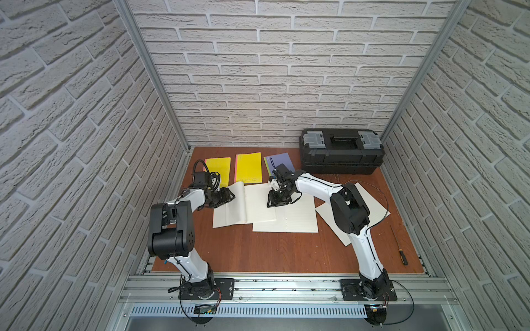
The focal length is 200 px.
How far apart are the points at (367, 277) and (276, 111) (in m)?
0.841
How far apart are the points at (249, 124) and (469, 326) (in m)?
1.231
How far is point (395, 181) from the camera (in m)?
1.097
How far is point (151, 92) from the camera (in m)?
0.911
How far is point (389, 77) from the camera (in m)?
0.935
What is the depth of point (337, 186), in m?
0.624
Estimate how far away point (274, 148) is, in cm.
124.3
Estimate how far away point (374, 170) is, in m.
1.090
